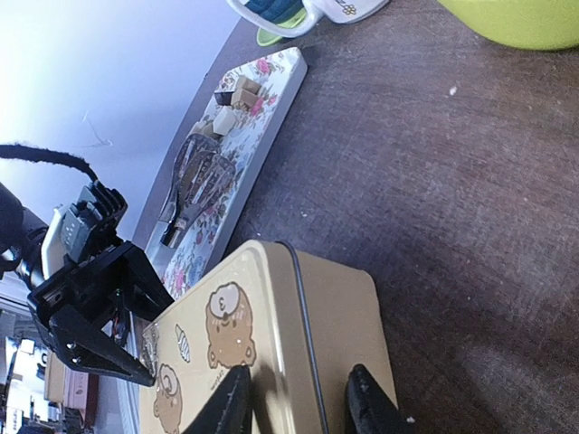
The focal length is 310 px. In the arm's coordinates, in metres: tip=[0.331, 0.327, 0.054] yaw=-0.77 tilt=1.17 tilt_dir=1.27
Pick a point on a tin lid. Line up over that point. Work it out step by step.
Tin lid: pixel (240, 316)
Spot straight below the gripper: (298, 379)
Error right in the picture ~ -0.015 m
Error up in the picture ~ 0.023 m
Picture right, in the arm's axes = (cos(yaw), sin(yaw)) = (cos(-0.77), sin(-0.77)) = (0.718, -0.696)
Picture up, in the arm's axes = (-sin(yaw), cos(yaw)) = (0.696, 0.718)
Move = error right * picture right + error up * picture up = -0.015 * (0.718, -0.696) + 0.023 * (0.696, 0.718) = (0.005, 0.027) m
New position = tip + move = (0.331, 0.327) + (0.005, 0.027) = (0.336, 0.354) m
Distance to move = sqrt(0.005**2 + 0.027**2) = 0.027 m
Lined up before the move (within 0.02 m)? 0.027 >= 0.02, so no
